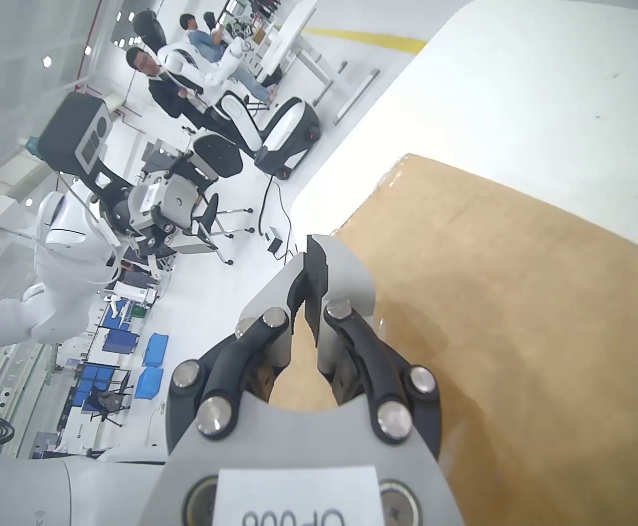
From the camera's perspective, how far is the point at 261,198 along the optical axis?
2.49 metres

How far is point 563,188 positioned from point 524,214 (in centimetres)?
20.3

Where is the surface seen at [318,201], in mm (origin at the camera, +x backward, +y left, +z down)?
(-573, -14, -122)

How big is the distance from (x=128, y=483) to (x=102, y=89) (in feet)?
24.26

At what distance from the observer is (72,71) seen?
14.165 ft

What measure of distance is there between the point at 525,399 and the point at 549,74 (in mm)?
394

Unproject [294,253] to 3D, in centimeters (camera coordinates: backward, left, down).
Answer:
(-170.9, 13.1, 0.2)

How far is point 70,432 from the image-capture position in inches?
140.63

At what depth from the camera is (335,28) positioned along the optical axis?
8.756 ft

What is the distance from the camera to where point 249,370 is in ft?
0.22

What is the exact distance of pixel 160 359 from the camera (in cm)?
307.7

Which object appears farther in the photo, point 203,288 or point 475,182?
point 203,288

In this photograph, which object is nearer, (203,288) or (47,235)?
(47,235)

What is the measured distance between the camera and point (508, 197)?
11.0cm

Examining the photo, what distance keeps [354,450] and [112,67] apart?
738.8cm

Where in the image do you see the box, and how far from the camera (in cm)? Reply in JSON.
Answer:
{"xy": [498, 299], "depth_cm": 9.8}

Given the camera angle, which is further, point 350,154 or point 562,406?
point 350,154

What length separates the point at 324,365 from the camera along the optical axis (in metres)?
0.09
